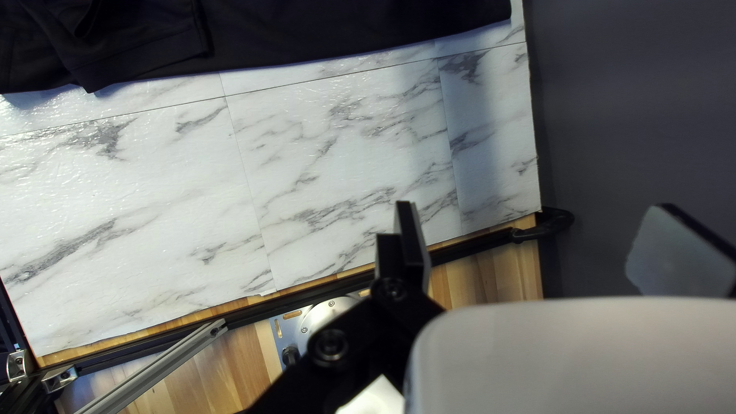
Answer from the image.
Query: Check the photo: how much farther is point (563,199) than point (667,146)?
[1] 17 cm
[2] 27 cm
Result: [1]
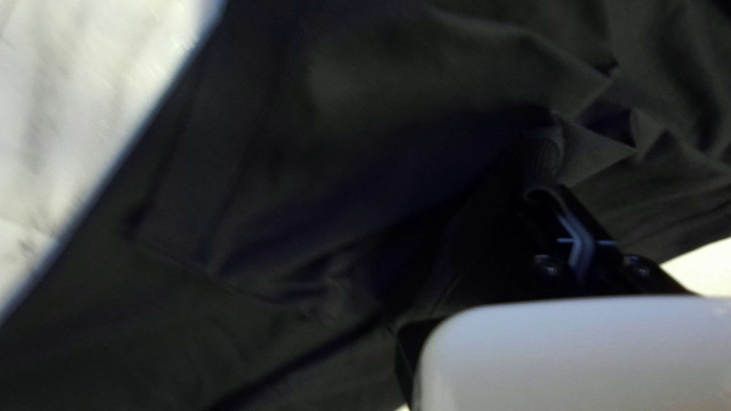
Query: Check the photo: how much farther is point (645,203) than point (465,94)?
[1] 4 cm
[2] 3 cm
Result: [1]
